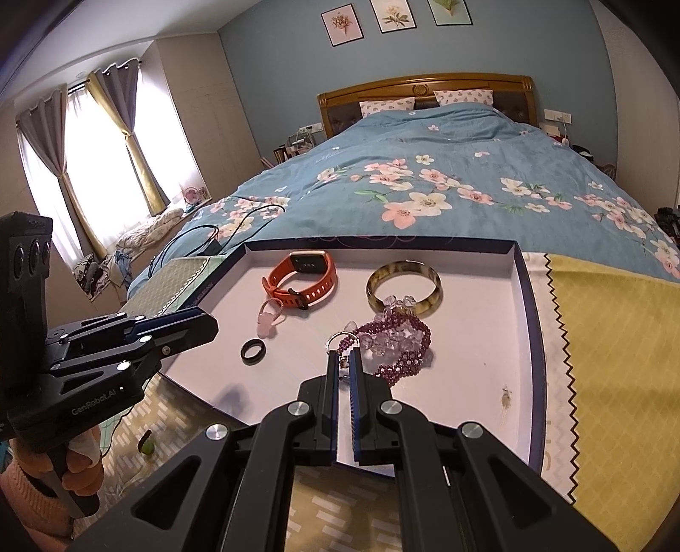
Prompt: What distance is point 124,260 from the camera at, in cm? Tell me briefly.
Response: In camera coordinates, point 124,260 has a depth of 148.6 cm.

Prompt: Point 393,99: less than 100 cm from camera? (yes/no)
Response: No.

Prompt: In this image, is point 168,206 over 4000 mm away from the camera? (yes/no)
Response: No.

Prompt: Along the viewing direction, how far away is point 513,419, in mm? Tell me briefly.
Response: The distance between the lens and point 513,419 is 111 mm.

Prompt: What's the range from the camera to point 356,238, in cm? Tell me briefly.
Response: The depth of point 356,238 is 24.3 cm.

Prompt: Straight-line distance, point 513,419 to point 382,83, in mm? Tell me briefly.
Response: distance from point 513,419 to point 382,83 is roughly 2277 mm

